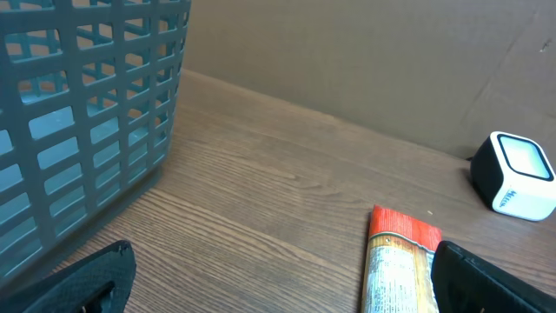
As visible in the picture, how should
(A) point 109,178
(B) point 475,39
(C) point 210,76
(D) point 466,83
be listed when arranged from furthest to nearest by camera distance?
(C) point 210,76 > (D) point 466,83 > (B) point 475,39 > (A) point 109,178

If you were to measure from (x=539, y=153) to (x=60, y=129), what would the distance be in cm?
62.7

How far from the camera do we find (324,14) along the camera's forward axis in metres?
0.547

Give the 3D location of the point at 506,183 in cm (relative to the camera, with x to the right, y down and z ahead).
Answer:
(33.8, 3.9, 41.5)

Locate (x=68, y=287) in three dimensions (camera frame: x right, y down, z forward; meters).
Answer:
(-0.052, 0.032, 0.069)

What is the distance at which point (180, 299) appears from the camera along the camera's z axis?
0.776ft

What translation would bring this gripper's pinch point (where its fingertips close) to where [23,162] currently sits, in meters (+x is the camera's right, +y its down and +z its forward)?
(-0.143, -0.031, 0.063)

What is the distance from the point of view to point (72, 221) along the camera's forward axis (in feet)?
0.724

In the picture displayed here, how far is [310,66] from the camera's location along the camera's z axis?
0.603 m

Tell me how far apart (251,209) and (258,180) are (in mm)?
59

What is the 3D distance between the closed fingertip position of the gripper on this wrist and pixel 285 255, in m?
0.211

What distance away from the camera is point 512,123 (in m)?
0.523

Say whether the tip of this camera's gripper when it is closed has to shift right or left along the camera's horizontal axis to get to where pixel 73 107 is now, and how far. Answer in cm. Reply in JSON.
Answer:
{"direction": "left", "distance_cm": 12.6}

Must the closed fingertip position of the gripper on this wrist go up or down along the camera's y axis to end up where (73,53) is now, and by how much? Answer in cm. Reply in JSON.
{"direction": "up", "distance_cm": 9.3}

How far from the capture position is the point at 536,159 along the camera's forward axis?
1.461ft

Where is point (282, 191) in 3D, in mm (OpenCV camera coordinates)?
(5, 46, 379)

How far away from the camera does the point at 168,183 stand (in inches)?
13.68

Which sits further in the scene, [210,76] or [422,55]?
[210,76]

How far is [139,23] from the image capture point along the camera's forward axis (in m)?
0.213

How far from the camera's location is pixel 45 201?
0.183 metres

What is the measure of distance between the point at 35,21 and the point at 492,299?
20.4 cm

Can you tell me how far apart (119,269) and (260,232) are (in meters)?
0.232

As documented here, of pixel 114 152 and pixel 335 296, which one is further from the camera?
pixel 335 296

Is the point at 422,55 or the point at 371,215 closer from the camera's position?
the point at 371,215

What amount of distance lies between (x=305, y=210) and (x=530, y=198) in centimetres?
34.7

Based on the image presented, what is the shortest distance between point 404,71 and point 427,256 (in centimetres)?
53.6

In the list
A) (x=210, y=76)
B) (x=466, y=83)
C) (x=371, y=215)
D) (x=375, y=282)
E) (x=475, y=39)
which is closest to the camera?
(x=375, y=282)
